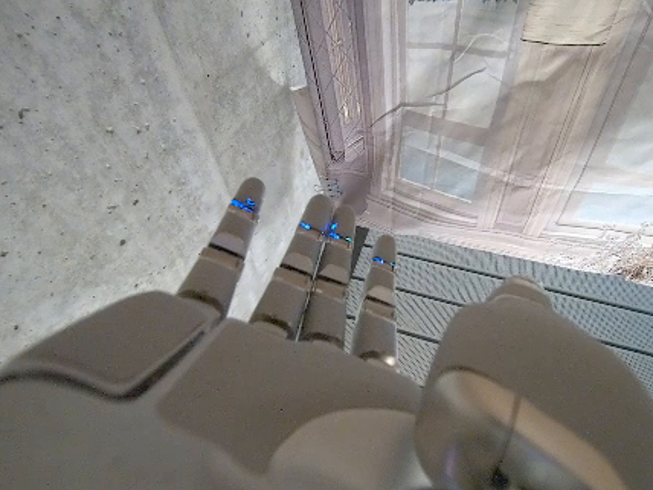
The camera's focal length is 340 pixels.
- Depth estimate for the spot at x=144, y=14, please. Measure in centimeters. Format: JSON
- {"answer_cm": 48.7}
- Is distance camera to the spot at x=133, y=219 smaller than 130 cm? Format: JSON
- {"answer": true}
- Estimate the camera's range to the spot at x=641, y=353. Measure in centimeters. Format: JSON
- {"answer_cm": 123.4}
